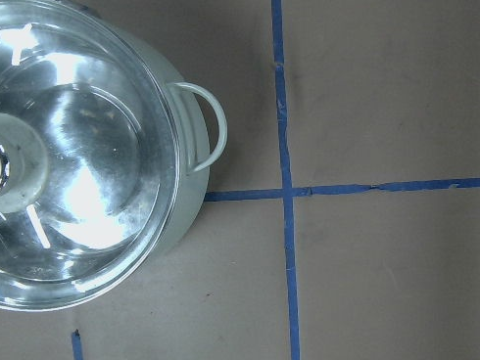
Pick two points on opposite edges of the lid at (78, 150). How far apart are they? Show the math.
Actual span: about 22.0 cm
Edges: (78, 12), (78, 302)
Apparent span = 302 - 12 = 290 px
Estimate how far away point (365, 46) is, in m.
0.467
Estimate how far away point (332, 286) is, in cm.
50.7
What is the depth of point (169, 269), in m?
0.504
